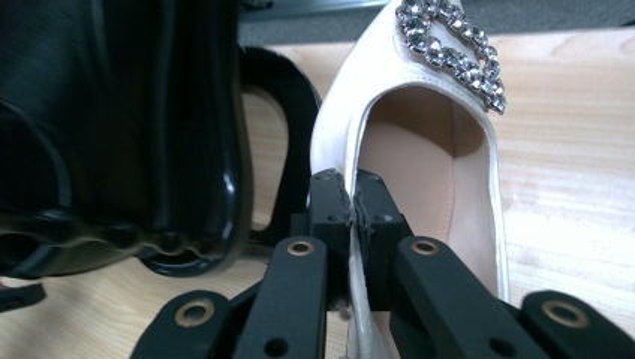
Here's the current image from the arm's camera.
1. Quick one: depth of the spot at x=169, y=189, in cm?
about 18.8 centimetres
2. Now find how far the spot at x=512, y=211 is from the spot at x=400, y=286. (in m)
about 0.212 metres
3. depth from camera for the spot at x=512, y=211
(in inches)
about 9.6 inches
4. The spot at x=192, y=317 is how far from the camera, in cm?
about 5.6 centimetres
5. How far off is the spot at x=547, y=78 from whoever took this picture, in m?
about 0.259 metres
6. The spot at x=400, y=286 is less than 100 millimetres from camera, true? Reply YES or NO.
YES
